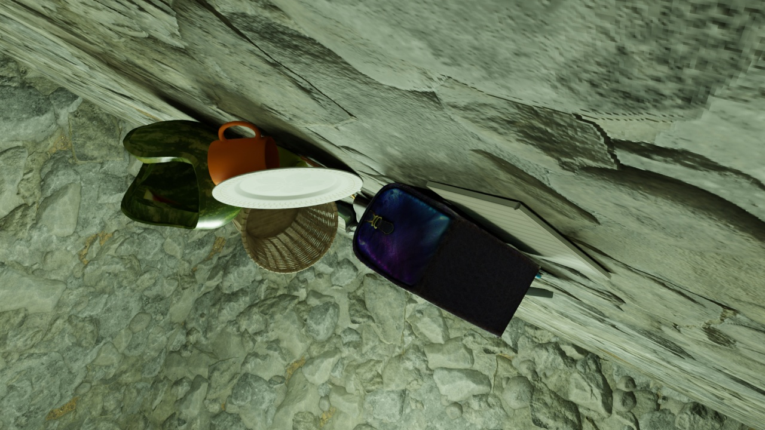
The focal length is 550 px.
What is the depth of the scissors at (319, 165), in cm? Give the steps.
Edges: (300, 157), (360, 179)
True span across the view ≈ 11.1 cm
Span in pixels = √((360 - 300)² + (179 - 157)²) = 64 px
Depth = focal length · true span / span in pixels = 550 · 11.1 / 64 = 95.4 cm
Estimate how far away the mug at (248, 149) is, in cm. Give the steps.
Edges: (207, 165), (276, 145)
True span across the view ≈ 11.8 cm
Span in pixels = √((276 - 207)² + (165 - 145)²) = 72 px
Depth = focal length · true span / span in pixels = 550 · 11.8 / 72 = 90.1 cm
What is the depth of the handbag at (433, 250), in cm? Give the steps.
Edges: (364, 210), (521, 302)
True span across the view ≈ 25.8 cm
Span in pixels = √((521 - 364)² + (302 - 210)²) = 182 px
Depth = focal length · true span / span in pixels = 550 · 25.8 / 182 = 78.0 cm
